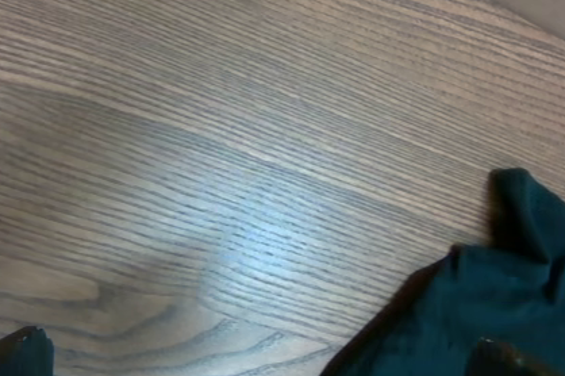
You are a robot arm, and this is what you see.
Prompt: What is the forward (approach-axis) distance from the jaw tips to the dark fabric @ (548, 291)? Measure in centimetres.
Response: 16.1

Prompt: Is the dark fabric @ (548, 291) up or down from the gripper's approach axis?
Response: down

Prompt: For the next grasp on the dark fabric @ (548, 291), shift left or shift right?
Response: right

